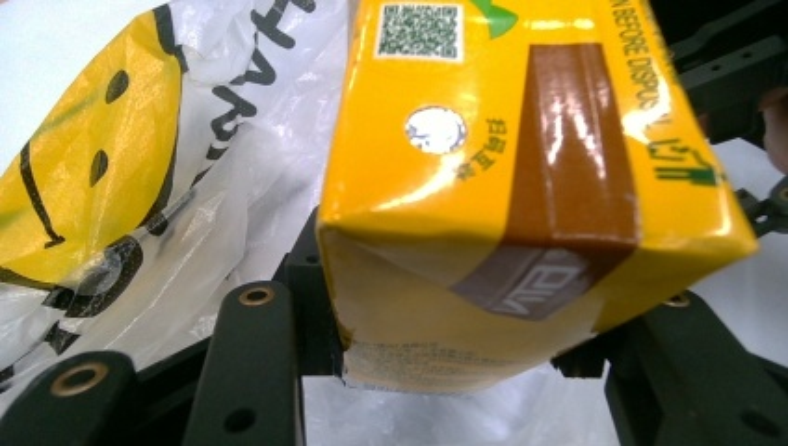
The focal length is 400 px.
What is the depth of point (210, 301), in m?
0.146
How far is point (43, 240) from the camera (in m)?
0.125
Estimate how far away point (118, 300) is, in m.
0.114
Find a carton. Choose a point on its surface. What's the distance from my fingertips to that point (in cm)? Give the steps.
Where the fingertips would meet: pixel (430, 230), depth ≈ 11.2 cm
Carton: pixel (521, 186), depth ≈ 4.7 cm
Forward = object depth - fingertip depth = 4.7 - 11.2 = -6.5 cm
Right of the fingertips ≈ 0.5 cm
Down from the fingertips ≈ -0.6 cm
Straight-line distance = sqrt(forward^2 + right^2 + down^2) = sqrt((-6.5)^2 + 0.5^2 + (-0.6)^2) = 6.5 cm
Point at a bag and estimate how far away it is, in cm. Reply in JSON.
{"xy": [140, 168], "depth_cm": 13.1}
